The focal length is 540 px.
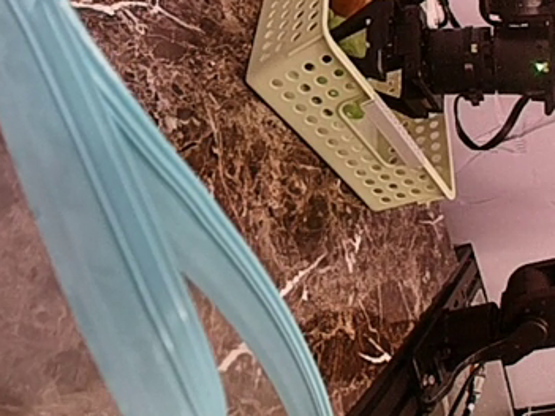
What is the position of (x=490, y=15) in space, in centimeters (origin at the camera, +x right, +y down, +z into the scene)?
(17.4, -14.9, 39.2)

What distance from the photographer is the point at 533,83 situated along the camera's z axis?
0.391m

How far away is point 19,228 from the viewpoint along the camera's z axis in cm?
22.5

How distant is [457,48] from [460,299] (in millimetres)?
341

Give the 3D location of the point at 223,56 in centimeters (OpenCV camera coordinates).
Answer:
(-3.9, -11.5, 39.9)

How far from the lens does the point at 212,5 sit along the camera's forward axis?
16.07 inches

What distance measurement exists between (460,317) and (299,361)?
0.481 metres

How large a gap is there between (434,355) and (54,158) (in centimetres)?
52.2

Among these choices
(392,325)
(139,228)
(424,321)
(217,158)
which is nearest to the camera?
(139,228)

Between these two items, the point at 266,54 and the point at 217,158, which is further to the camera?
the point at 266,54

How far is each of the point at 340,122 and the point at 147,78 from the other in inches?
6.19

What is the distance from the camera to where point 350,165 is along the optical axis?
1.505 feet

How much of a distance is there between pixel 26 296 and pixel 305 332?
21.6cm

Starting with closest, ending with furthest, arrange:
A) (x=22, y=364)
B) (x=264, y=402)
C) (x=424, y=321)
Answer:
(x=22, y=364) → (x=264, y=402) → (x=424, y=321)

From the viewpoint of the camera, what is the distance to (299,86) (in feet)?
1.290

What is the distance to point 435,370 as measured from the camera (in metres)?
0.521

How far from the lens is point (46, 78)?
66 millimetres

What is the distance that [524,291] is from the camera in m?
0.491

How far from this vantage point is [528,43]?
38.1 centimetres

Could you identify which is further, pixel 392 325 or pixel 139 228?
pixel 392 325

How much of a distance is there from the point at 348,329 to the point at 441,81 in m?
0.214

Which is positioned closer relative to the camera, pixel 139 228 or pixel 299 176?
pixel 139 228

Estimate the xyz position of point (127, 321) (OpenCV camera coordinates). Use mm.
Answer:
(-20, 16, 72)
